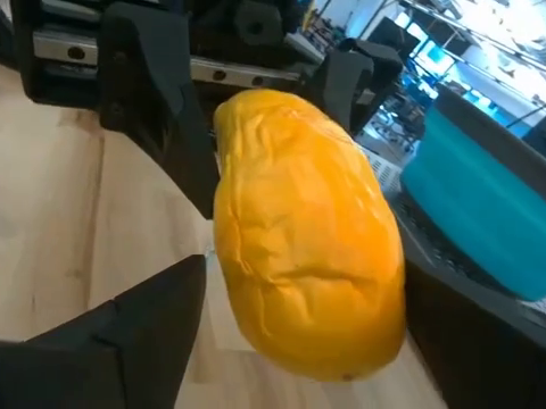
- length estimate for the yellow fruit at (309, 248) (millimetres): 77
